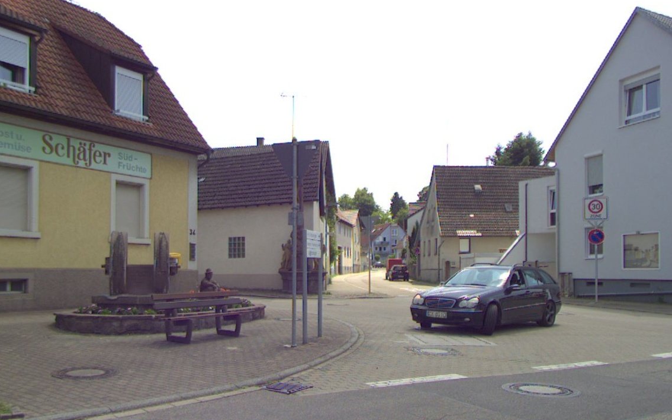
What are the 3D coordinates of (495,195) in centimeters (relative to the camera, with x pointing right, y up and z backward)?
(1281, 106, -4930)

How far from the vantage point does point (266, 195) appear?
1063 inches

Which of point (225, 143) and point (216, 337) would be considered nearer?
point (216, 337)

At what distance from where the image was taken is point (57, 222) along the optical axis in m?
14.3

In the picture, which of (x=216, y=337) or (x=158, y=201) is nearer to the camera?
(x=216, y=337)

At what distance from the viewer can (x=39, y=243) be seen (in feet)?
45.3

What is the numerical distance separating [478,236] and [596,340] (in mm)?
36457

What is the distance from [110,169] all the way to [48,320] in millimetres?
5800

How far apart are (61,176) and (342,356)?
9.83m

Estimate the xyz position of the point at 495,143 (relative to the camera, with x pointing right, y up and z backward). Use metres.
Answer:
(17.65, 7.03, -68.16)

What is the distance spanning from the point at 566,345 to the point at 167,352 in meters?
6.81

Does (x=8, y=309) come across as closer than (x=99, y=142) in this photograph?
Yes

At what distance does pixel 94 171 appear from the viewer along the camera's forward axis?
15297mm

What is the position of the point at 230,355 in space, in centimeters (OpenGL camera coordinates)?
(-148, -195, -796)

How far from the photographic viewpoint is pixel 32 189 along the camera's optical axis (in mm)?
13748

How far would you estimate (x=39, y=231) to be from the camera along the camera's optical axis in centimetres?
1385

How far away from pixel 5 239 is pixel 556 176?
23850 mm

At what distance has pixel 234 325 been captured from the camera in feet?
33.0

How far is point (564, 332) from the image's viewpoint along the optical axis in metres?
12.0

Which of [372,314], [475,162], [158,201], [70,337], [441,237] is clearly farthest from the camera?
[475,162]

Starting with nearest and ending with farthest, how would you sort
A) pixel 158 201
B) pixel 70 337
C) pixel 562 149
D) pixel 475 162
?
1. pixel 70 337
2. pixel 158 201
3. pixel 562 149
4. pixel 475 162

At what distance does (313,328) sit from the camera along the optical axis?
10.8 m

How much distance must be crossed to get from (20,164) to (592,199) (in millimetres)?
20997
